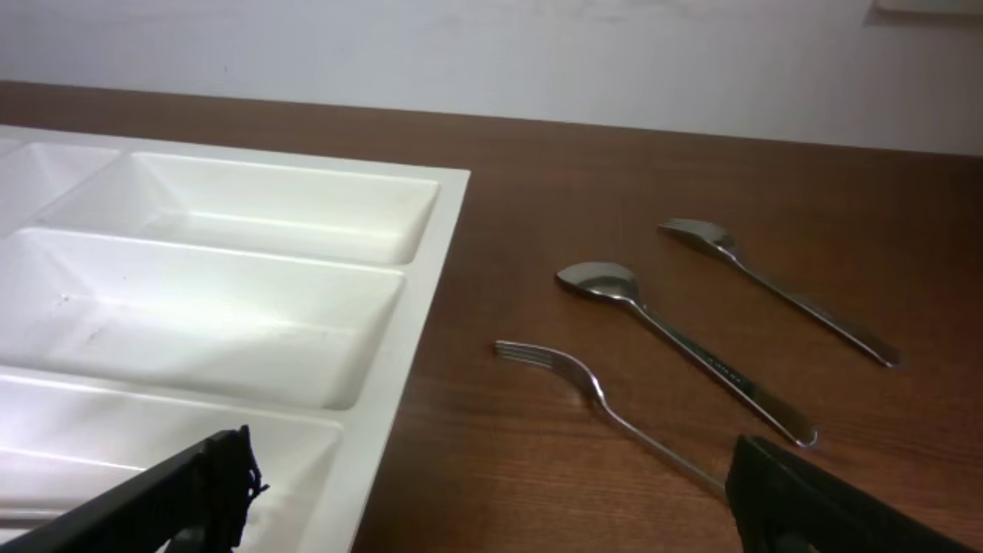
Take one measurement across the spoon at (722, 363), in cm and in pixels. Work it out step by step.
Real size ≈ 17.8 cm
Endpoints: (575, 264), (813, 425)
Apparent size = √((813 − 575)² + (425 − 264)²) = 287 px
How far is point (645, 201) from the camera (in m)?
0.458
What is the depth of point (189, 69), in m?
0.584
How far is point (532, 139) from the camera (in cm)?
55.0
